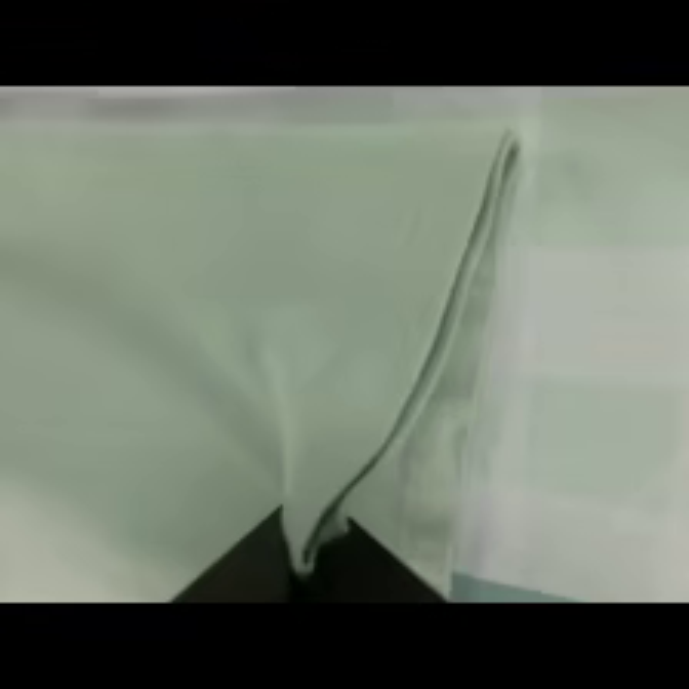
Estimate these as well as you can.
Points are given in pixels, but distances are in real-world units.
what is distance between the point at (327, 555) and the point at (585, 355)
Tell me briefly. -> 0.108 m or so.
Quick check: how far is the point at (459, 570) from the point at (533, 176)? Answer in a sentence. -> They're about 0.146 m apart.
what is distance of the point at (382, 561) to the camera
Tell me briefly. -> 0.150 m.
How far is the point at (481, 398) from the point at (459, 521)? Tell me briefly. -> roughly 0.051 m
Farther one, the point at (533, 176) or the point at (481, 398)? Answer in a sentence. -> The point at (481, 398), it's more distant.
camera to the point at (459, 570) distance pls
Tell me briefly. -> Maybe 0.268 m.
I'm trying to figure out how much farther back the point at (459, 521) is than the point at (327, 555). Any idea? Answer in a sentence. -> It's 0.098 m farther away.
Tell me how far into the scene the point at (585, 355) sits, measured from the camera. Answer in a sentence. -> The point at (585, 355) sits about 0.214 m away.
